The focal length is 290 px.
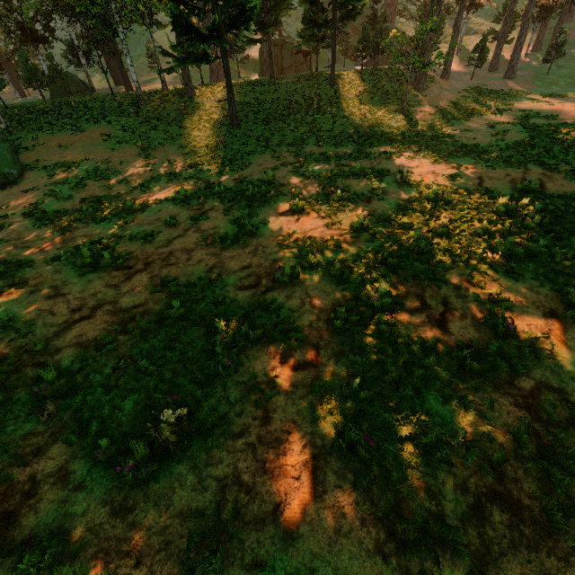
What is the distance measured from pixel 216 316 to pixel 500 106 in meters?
27.8

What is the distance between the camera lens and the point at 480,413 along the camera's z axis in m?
4.67

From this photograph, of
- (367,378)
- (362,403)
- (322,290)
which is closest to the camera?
(362,403)

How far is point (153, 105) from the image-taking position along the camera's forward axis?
2139 cm

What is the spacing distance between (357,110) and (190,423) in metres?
24.0

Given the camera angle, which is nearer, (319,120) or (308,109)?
(319,120)

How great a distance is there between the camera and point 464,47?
138 feet

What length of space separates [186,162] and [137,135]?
5118 mm

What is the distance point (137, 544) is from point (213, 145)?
1914 cm

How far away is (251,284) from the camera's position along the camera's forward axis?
7926 millimetres

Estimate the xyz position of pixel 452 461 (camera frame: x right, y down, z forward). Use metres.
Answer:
(2.39, 2.52, 4.17)

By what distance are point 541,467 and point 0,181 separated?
75.4 feet

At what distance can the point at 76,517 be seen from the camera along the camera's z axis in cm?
393

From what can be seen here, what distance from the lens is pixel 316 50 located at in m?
28.6

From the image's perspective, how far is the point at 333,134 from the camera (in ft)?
63.9

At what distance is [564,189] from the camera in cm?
1091

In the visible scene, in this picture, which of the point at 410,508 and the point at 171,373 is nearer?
the point at 410,508

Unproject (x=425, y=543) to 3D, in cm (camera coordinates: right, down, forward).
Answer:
(165, 306, 345)

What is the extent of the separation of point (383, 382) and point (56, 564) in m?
5.16

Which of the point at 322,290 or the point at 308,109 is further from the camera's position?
the point at 308,109

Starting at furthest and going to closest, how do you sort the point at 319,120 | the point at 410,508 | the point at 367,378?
the point at 319,120 → the point at 367,378 → the point at 410,508

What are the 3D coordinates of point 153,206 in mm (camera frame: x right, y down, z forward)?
(-5946, -3599, 12727)

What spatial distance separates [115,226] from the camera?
1134cm
